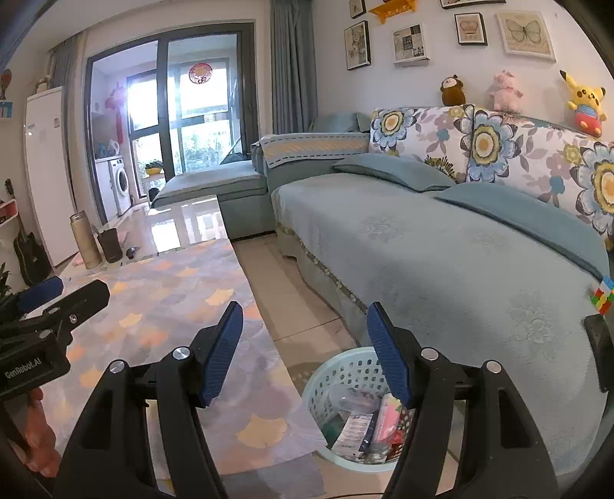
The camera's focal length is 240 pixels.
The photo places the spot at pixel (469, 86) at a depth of 82cm.
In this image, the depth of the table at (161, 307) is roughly 38cm.
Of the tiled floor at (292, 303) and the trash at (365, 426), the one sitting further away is the tiled floor.
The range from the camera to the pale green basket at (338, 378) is 45cm.
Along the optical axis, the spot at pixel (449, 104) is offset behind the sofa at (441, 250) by 45cm.
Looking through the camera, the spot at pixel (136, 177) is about 302cm away.
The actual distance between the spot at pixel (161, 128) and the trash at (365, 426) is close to 277cm.
